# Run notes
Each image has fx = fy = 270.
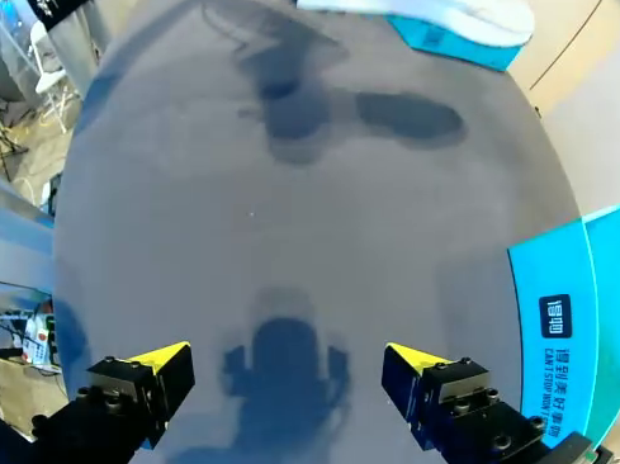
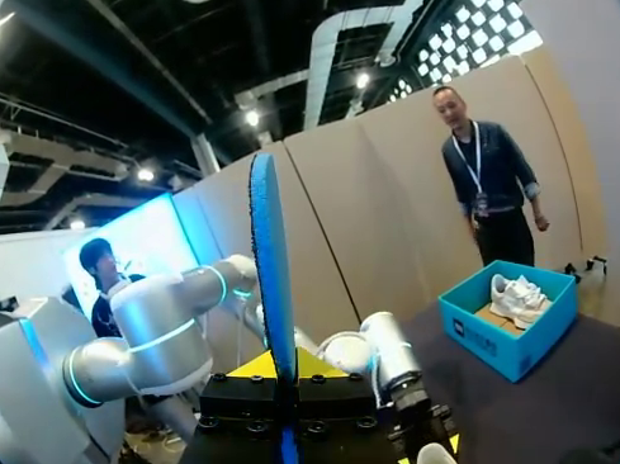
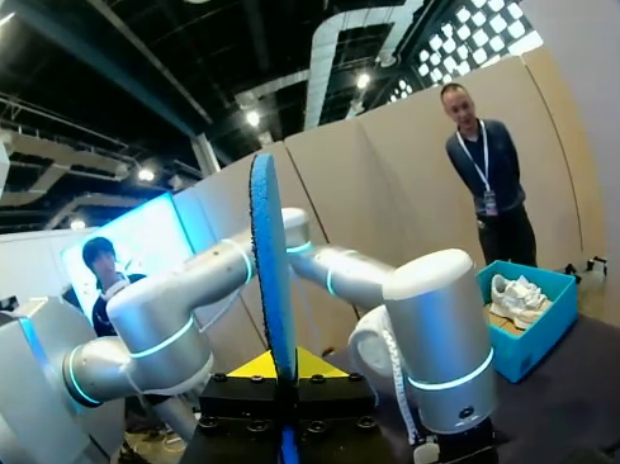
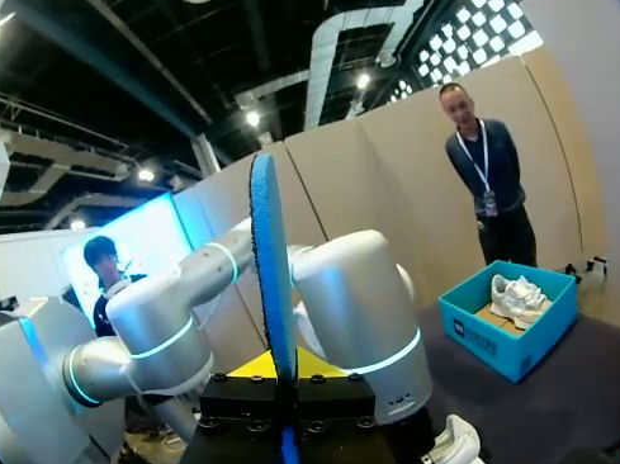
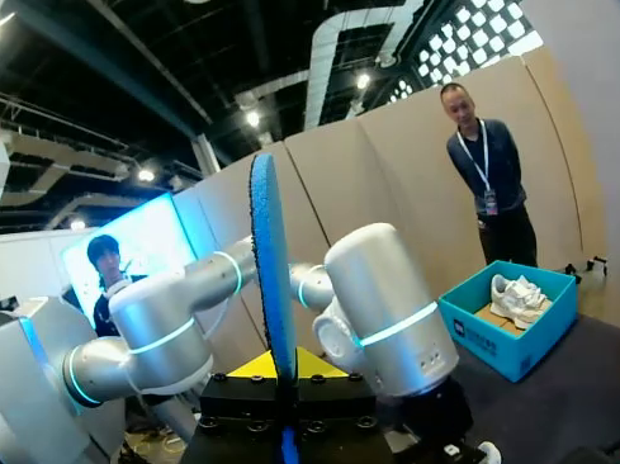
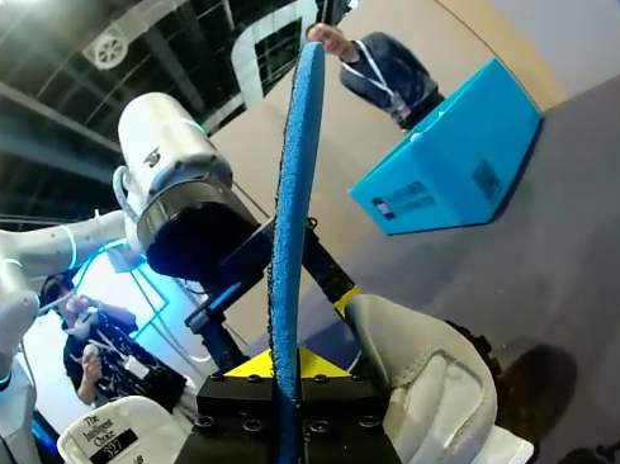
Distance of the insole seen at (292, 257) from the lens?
82 mm

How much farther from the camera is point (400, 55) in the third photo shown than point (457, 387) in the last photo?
4810 mm

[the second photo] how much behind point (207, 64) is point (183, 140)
1400 mm

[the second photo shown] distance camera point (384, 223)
2006 mm

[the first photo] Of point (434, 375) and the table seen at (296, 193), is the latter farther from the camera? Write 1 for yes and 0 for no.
1

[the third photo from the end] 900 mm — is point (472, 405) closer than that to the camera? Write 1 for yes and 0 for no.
1

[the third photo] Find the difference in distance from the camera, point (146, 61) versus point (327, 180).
998 mm

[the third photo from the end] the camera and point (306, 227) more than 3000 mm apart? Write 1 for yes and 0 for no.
0

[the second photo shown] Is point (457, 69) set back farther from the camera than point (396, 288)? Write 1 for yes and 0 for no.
1

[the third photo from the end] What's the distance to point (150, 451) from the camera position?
1398 mm

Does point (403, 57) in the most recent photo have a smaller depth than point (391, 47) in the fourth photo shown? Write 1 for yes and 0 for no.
1

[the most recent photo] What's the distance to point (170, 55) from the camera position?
3468 mm

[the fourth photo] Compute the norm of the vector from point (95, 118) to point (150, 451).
4800 mm

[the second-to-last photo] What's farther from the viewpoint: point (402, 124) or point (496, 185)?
point (402, 124)

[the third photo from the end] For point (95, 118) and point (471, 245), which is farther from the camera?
point (95, 118)

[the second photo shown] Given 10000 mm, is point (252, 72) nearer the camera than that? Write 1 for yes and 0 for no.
1

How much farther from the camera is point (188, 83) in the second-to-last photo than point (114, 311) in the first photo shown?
3745 mm

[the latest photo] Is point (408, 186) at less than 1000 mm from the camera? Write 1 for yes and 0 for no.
1

